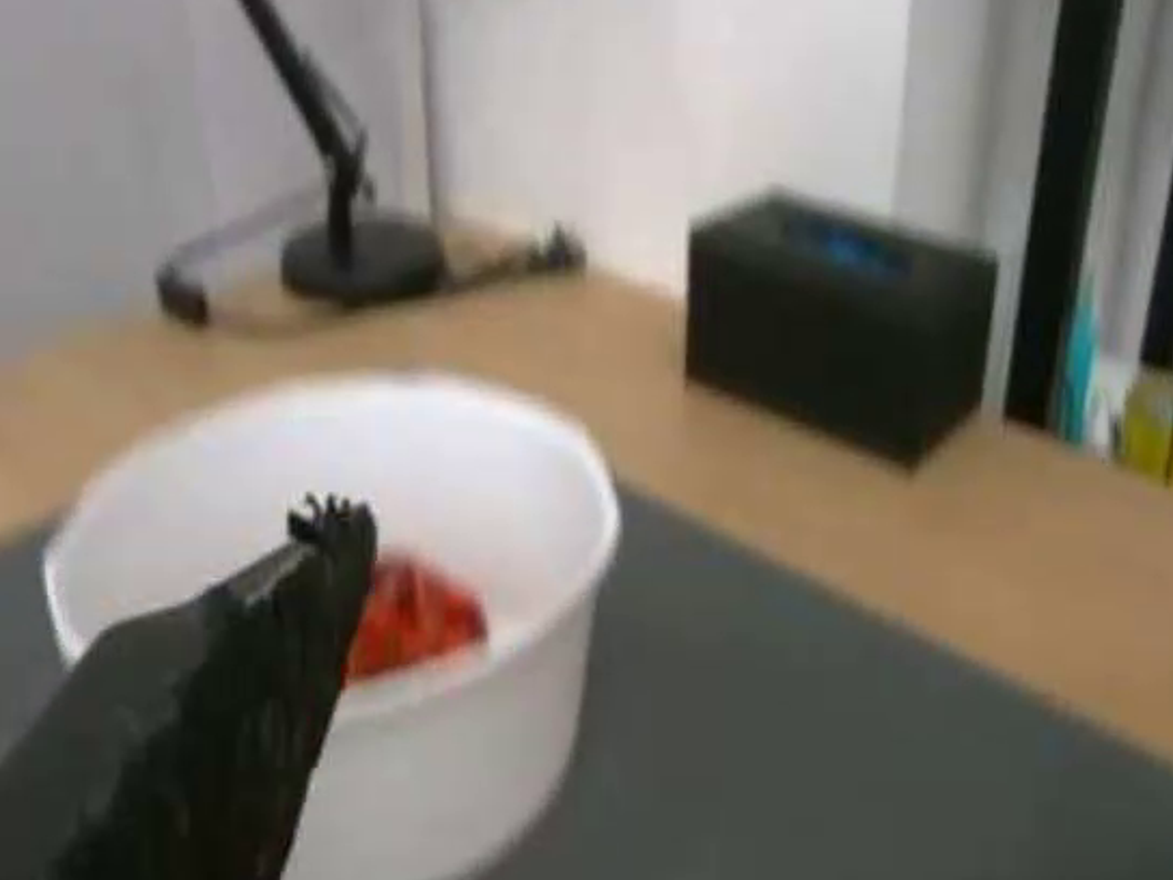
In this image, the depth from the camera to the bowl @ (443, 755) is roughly 15.1 in.
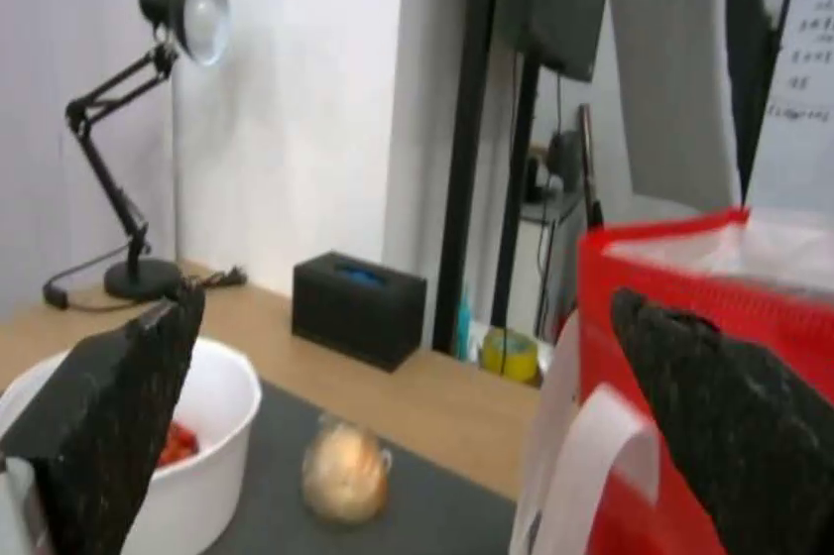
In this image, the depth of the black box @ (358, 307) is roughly 30.5 in.
